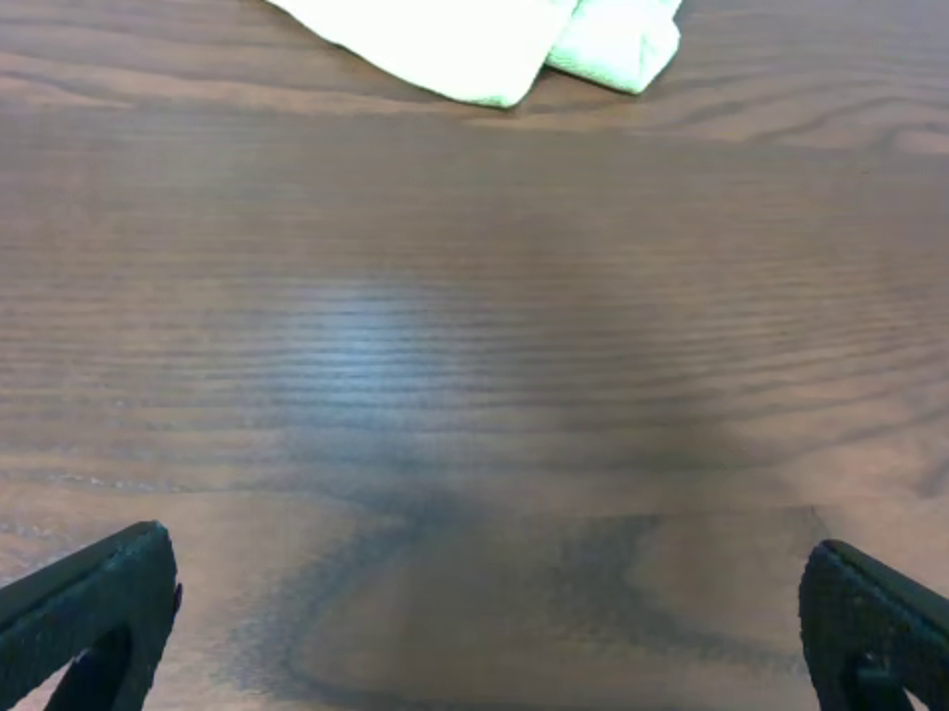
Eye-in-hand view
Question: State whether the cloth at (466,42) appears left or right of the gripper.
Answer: left

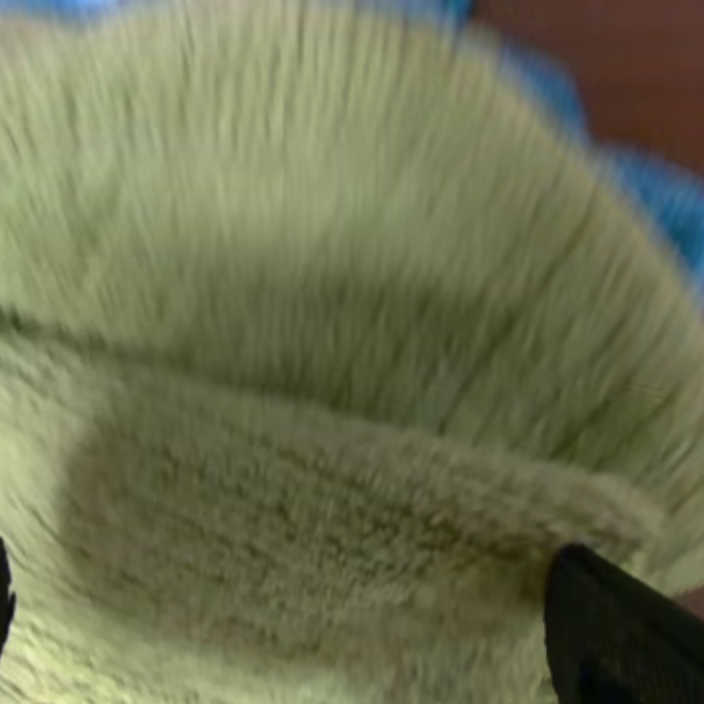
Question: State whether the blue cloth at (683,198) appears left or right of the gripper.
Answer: right

